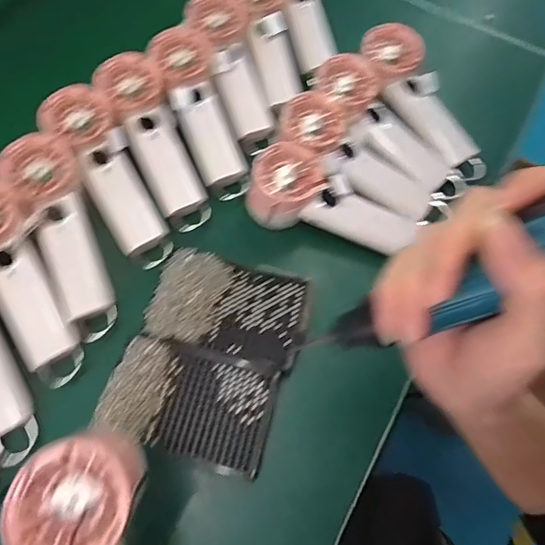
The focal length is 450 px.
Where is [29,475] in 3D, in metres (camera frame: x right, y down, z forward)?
(-0.130, 0.109, 0.240)

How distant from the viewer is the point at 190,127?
1.559ft

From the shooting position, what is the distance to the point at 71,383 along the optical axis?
395mm

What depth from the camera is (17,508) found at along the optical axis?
235 millimetres

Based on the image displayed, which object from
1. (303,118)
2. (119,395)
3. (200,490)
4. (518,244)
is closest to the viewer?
(518,244)

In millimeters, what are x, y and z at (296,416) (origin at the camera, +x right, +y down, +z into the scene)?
(24, 144, 448)

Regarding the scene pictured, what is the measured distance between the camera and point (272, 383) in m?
0.38

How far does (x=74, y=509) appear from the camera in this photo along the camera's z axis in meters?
0.24

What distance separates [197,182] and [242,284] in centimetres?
11.9

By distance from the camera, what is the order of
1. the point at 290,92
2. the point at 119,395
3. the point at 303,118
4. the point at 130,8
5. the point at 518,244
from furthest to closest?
the point at 130,8, the point at 290,92, the point at 303,118, the point at 119,395, the point at 518,244

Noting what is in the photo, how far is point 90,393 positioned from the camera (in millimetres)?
399

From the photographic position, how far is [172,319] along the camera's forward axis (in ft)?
1.29

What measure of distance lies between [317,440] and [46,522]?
26.4 centimetres

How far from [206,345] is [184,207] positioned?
14.0 centimetres

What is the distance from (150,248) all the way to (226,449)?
19.7 cm

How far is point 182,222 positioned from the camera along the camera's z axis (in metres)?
0.44

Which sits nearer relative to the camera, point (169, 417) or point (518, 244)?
point (518, 244)

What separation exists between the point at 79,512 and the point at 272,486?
0.738 feet

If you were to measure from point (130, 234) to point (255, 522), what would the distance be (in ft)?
0.96

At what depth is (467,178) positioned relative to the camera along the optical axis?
0.47 metres

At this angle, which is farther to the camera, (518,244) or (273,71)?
(273,71)

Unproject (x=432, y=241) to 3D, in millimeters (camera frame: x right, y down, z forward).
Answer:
(73, -14, 204)

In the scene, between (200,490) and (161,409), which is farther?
(200,490)
